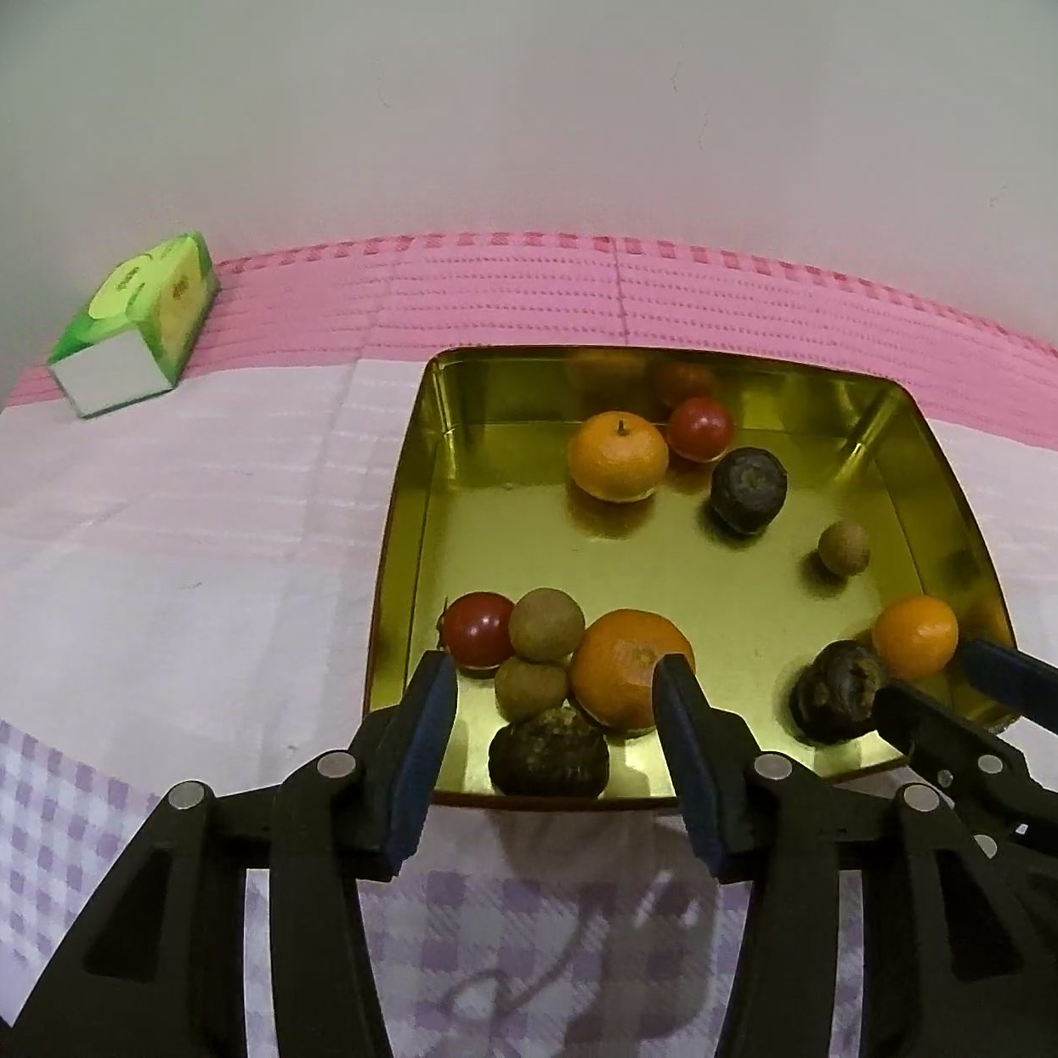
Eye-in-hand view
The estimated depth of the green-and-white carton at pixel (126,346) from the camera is 23.4 centimetres.
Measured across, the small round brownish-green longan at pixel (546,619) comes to 2.4 centimetres.
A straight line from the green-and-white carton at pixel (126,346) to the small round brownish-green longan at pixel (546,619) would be 31.6 centimetres long.
